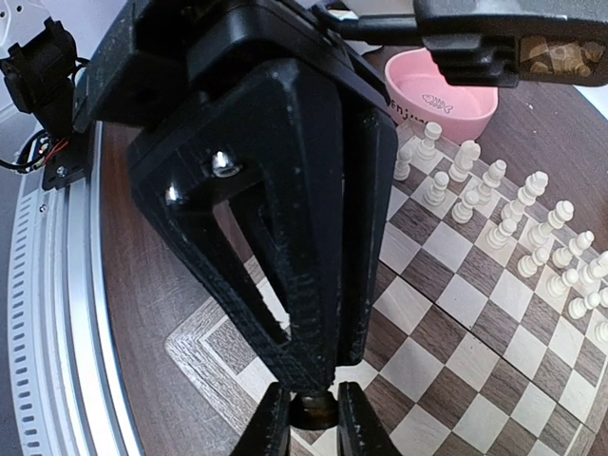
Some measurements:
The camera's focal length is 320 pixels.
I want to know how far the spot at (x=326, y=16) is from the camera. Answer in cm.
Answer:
around 7.9 centimetres
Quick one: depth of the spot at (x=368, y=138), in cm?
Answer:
around 9.1 centimetres
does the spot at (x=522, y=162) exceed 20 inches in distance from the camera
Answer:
no
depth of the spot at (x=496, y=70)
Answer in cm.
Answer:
around 6.5 centimetres
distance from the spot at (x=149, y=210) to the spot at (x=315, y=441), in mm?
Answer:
around 155 millimetres
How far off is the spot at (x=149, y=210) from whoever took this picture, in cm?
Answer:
around 8.5 centimetres
